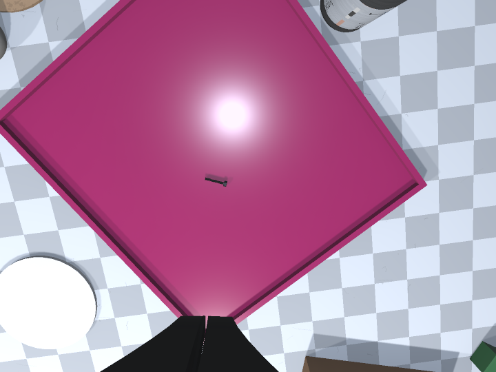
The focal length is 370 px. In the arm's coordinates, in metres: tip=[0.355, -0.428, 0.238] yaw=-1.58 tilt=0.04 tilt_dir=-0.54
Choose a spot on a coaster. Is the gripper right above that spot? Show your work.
Coaster: pixel (46, 302)
Spot straight below the gripper: (228, 171)
Error right in the image ≈ -0.178 m
Error up in the image ≈ -0.136 m
Image right, in the arm's axes = (cos(yaw), sin(yaw)) = (cos(-1.58), sin(-1.58)) = (-0.009, -1.000)
Image up, in the arm's axes = (-sin(yaw), cos(yaw)) = (1.000, -0.009)
Move = error right * image right + error up * image up = -0.178 * (-0.009, -1.000) + (-0.136) * (1.000, -0.009) = (-0.134, 0.179) m
Target = tip + move = (0.355, -0.428) + (-0.134, 0.179) = (0.221, -0.249) m
Distance to move = sqrt((-0.134)^2 + 0.179^2) = 0.224 m
Lined up (within 0.02 m)? 0.224 >= 0.02, so no
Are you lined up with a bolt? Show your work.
Bolt: pixel (217, 181)
Spot straight below the gripper: (228, 171)
Error right in the image ≈ -0.010 m
Error up in the image ≈ -0.009 m
Image right, in the arm's axes = (cos(yaw), sin(yaw)) = (cos(-1.58), sin(-1.58)) = (-0.009, -1.000)
Image up, in the arm's axes = (-sin(yaw), cos(yaw)) = (1.000, -0.009)
Move = error right * image right + error up * image up = -0.010 * (-0.009, -1.000) + (-0.009) * (1.000, -0.009) = (-0.009, 0.010) m
Target = tip + move = (0.355, -0.428) + (-0.009, 0.010) = (0.346, -0.418) m
Distance to move = sqrt((-0.009)^2 + 0.010^2) = 0.013 m
Lined up (within 0.02 m)? 0.013 < 0.02, so yes
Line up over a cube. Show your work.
Cube: pixel (485, 357)
Spot straight below the gripper: (228, 171)
Error right in the image ≈ 0.266 m
Error up in the image ≈ -0.186 m
Image right, in the arm's axes = (cos(yaw), sin(yaw)) = (cos(-1.58), sin(-1.58)) = (-0.009, -1.000)
Image up, in the arm's axes = (-sin(yaw), cos(yaw)) = (1.000, -0.009)
Move = error right * image right + error up * image up = 0.266 * (-0.009, -1.000) + (-0.186) * (1.000, -0.009) = (-0.188, -0.264) m
Target = tip + move = (0.355, -0.428) + (-0.188, -0.264) = (0.167, -0.692) m
Distance to move = sqrt((-0.188)^2 + (-0.264)^2) = 0.324 m
Lined up to begin with (within 0.02 m)? 0.324 >= 0.02, so no
